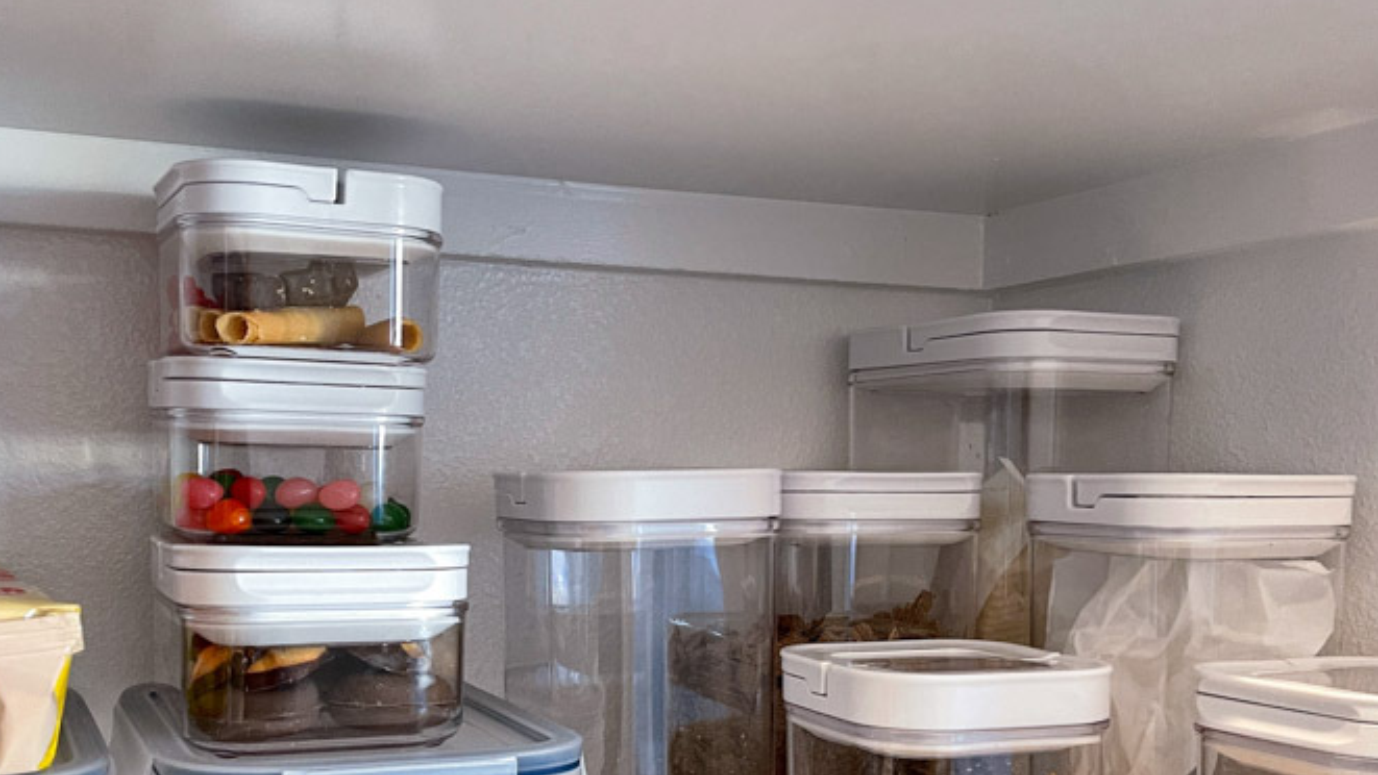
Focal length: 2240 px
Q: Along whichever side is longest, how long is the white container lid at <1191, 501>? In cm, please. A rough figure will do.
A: It comes to about 11 centimetres.
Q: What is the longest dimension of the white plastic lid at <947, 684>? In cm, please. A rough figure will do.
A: That's around 11 centimetres.
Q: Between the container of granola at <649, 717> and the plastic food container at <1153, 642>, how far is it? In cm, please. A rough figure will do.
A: I get 18 centimetres.
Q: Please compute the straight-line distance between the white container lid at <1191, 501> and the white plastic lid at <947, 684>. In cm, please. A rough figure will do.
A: Around 12 centimetres, point to point.
